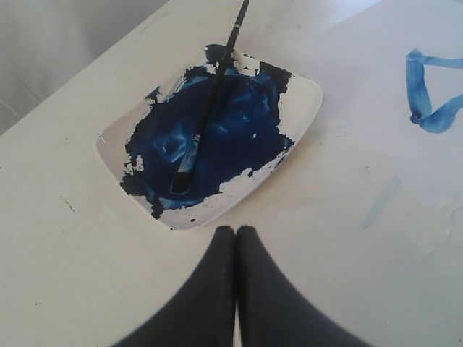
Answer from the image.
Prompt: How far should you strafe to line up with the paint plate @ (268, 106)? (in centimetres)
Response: right by 4.3

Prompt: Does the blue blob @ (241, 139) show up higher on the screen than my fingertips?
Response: yes

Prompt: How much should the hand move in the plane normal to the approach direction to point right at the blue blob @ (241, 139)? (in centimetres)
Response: right by 1.2 / down by 5.2

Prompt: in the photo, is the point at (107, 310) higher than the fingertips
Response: no

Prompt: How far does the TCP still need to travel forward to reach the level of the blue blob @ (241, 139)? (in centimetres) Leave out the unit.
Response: 28.9

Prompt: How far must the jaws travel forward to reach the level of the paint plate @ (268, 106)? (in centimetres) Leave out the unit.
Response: 31.6

